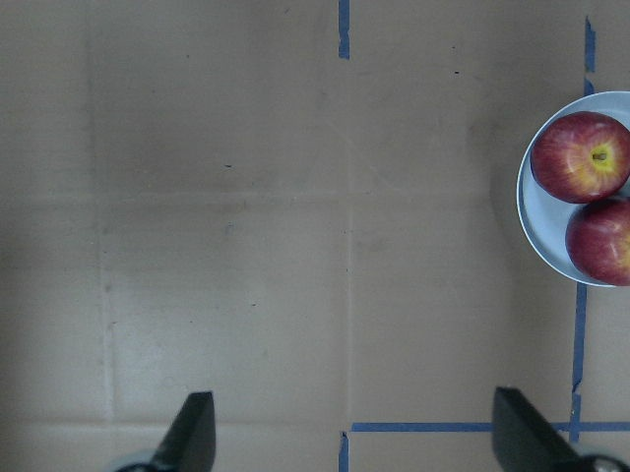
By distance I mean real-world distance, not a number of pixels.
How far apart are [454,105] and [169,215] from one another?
300 millimetres

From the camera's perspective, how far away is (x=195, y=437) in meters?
0.126

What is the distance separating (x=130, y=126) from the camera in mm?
450

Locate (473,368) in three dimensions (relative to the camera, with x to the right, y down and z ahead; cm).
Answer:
(16.1, 13.4, 46.6)

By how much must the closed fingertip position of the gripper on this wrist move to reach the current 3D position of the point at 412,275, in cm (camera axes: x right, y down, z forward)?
(8.5, -1.9, 29.8)

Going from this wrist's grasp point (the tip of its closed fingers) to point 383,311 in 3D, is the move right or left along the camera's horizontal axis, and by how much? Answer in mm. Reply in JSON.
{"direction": "right", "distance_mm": 56}

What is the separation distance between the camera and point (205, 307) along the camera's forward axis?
466 mm

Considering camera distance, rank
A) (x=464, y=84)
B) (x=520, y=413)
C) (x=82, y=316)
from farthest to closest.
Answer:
(x=82, y=316) > (x=464, y=84) > (x=520, y=413)

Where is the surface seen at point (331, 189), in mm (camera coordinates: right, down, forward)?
(15, -48, 452)

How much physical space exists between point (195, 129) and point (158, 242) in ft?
0.390

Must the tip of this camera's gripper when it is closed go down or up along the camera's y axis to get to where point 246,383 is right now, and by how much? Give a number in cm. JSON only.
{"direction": "down", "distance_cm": 9.3}

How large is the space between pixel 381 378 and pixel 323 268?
12.8 centimetres

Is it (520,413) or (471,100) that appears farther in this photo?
(471,100)

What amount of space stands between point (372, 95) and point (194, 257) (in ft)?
0.780

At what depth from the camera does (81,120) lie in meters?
0.451

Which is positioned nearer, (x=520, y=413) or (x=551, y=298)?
(x=520, y=413)

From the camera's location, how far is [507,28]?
0.434 m

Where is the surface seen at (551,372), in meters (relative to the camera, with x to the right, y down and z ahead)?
(0.240, 0.138, 0.465)

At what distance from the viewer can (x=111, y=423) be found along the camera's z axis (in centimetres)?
47.9

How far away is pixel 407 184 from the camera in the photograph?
450mm

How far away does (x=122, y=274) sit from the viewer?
464mm

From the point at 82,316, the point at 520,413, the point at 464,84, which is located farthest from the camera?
the point at 82,316

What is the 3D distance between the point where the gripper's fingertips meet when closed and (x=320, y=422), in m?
0.342

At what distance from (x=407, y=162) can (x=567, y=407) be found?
30.2cm

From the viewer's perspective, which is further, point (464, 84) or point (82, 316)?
point (82, 316)

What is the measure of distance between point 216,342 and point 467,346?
25.6 cm

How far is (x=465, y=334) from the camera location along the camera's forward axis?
0.463 m
